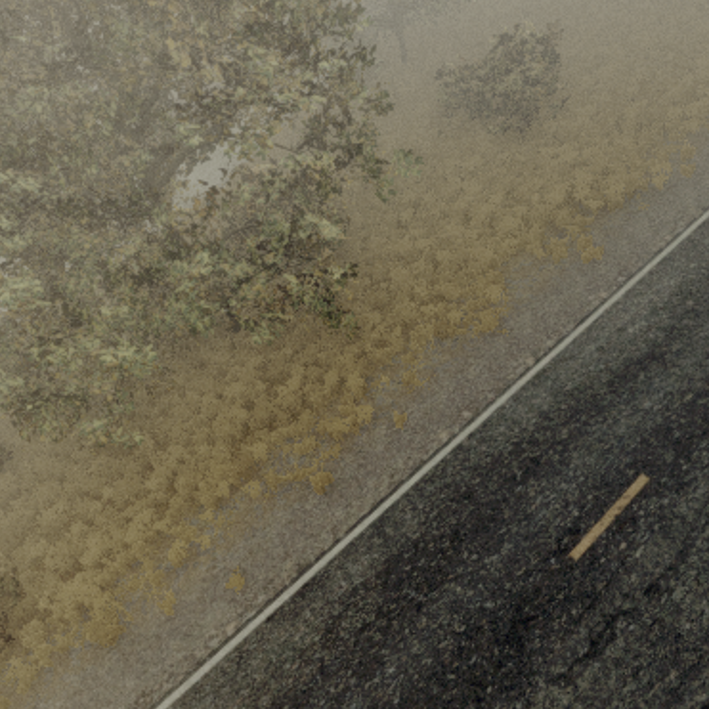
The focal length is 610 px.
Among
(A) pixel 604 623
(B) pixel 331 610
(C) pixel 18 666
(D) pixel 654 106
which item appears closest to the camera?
(A) pixel 604 623

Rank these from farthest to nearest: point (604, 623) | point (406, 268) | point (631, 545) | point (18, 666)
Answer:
point (406, 268) → point (18, 666) → point (631, 545) → point (604, 623)

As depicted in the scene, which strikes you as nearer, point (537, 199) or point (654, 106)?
point (537, 199)

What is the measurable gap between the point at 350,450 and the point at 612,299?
775 cm

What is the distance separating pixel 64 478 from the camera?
17.4 m

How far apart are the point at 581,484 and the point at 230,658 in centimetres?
747

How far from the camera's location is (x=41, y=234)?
495 inches

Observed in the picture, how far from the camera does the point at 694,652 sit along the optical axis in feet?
30.9

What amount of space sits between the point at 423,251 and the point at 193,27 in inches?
380

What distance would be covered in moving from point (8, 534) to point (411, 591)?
1039 centimetres

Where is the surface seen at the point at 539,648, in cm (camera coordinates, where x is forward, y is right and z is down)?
(1015, 310, 486)

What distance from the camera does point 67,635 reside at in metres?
13.4

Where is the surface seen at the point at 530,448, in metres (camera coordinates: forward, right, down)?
(12.93, 3.80, 1.99)

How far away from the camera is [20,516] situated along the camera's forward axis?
16715 millimetres

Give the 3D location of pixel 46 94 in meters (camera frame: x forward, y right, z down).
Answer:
(12.74, -6.20, -5.31)

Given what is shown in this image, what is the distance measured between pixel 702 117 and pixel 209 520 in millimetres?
20255

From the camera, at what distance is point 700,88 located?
21.2 meters

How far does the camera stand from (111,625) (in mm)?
13082

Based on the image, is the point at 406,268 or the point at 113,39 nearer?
the point at 113,39

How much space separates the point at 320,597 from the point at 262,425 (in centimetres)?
531

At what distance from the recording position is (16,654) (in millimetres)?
13830

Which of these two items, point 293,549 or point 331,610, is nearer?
point 331,610

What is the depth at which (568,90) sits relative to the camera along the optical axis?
24622 mm
